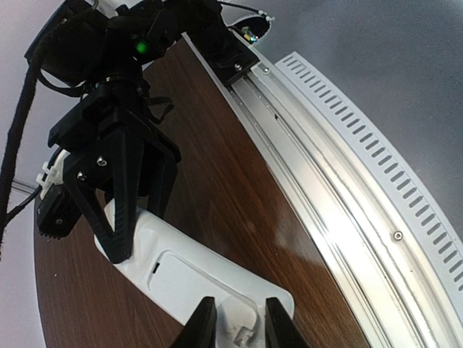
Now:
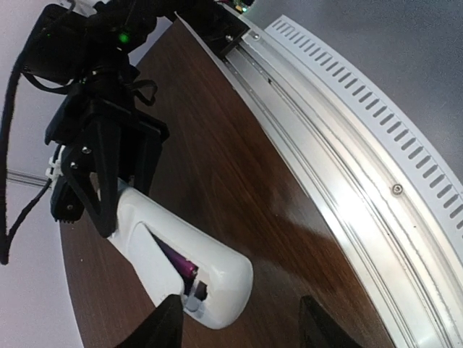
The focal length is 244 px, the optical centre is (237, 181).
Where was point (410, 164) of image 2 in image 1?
[410, 212]
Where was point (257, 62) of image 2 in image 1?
[264, 96]
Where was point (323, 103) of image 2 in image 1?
[330, 146]
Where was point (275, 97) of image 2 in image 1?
[281, 135]
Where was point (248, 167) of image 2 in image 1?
[249, 203]
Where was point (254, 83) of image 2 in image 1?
[260, 116]
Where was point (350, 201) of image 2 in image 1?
[351, 244]
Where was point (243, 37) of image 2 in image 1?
[252, 68]
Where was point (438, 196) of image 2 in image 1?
[434, 243]
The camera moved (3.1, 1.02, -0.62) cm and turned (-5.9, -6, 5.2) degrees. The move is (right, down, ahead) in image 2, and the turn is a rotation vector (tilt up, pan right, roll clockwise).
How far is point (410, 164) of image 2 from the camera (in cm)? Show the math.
Match in image 1: (410, 212)
Lens distortion: too large to triangulate
Depth by eye: about 18.4 cm
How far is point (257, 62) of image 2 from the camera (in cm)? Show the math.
Match in image 1: (264, 96)
Lens distortion: too large to triangulate
Depth by eye: about 30.7 cm
